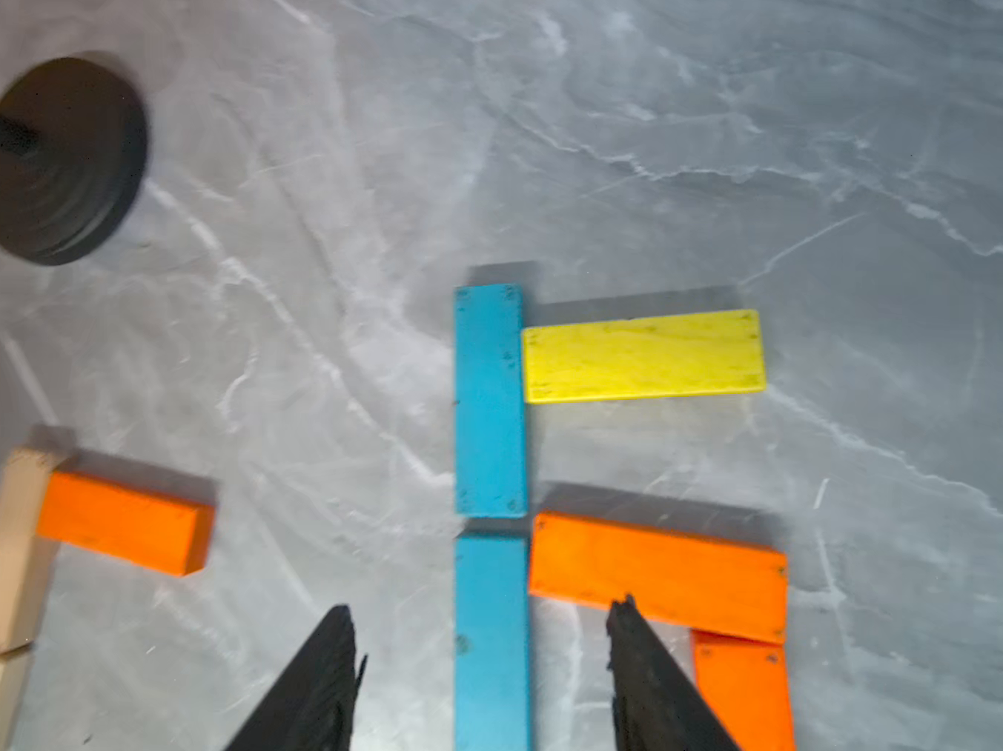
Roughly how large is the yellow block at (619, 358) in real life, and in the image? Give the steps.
Physical size ≈ 9.0 cm
Edges: (524, 364), (762, 350)
Size in pixels = sqrt((762 - 524)^2 + (364 - 350)^2) = 238 px
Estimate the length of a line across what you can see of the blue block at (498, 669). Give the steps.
Physical size ≈ 2.9 cm
Edges: (455, 669), (529, 669)
Size in pixels = 529 - 455 = 74 px
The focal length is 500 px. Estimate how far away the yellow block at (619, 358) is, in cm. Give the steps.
Depth = focal length * physical size / size in pixels = 500 * 9.0 / 238 = 18.9 cm
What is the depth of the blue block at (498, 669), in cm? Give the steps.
Depth = focal length * physical size / size in pixels = 500 * 2.9 / 74 = 19.6 cm
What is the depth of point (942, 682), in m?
0.173
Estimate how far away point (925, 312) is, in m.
0.191
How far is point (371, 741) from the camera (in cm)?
21.4
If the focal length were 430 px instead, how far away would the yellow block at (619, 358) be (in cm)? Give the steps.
Depth = focal length * physical size / size in pixels = 430 * 9.0 / 238 = 16.3 cm
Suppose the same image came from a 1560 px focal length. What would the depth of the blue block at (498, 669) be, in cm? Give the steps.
Depth = focal length * physical size / size in pixels = 1560 * 2.9 / 74 = 61.1 cm
